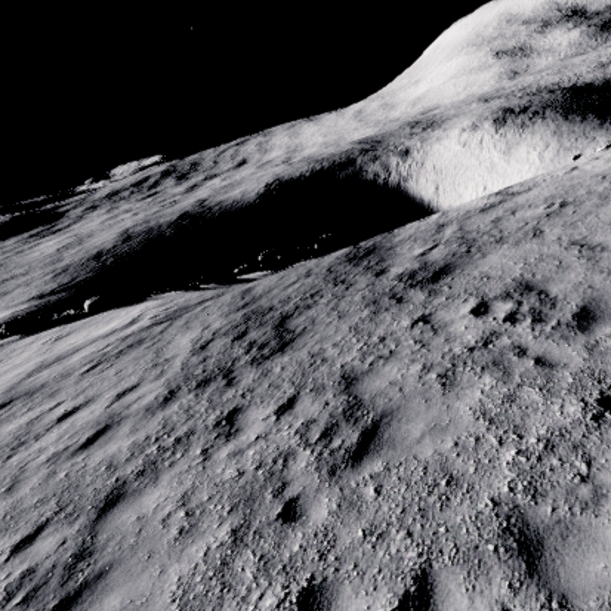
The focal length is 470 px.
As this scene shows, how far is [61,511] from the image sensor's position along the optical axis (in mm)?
7747

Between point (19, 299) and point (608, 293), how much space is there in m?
86.2

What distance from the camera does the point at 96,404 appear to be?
1113 cm

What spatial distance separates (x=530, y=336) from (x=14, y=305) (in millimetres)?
82354

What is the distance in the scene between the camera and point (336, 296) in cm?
1230

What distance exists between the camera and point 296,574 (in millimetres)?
5159

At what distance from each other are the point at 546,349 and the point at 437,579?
4.00m

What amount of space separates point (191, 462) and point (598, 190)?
1301cm

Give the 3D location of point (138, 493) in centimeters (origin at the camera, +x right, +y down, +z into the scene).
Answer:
(-246, 276, 746)

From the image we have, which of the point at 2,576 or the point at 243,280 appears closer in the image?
the point at 2,576

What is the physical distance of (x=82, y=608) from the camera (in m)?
5.81

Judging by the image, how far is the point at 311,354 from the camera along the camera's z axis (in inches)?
383

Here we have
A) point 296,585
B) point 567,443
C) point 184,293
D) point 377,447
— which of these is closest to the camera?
point 296,585

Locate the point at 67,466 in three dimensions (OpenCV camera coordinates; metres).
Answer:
(-4.21, 2.83, 8.96)

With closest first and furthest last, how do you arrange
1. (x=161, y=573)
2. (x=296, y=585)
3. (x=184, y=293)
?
1. (x=296, y=585)
2. (x=161, y=573)
3. (x=184, y=293)

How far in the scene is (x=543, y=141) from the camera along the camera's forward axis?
73665 mm

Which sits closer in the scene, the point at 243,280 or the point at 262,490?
the point at 262,490

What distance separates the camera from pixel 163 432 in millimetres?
8881

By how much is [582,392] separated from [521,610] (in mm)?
3008

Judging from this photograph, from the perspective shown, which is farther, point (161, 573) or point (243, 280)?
point (243, 280)

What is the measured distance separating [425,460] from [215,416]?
13.7ft

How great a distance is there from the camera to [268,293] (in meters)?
14.6

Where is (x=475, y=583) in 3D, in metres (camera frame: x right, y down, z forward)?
(1.54, 2.48, 4.38)
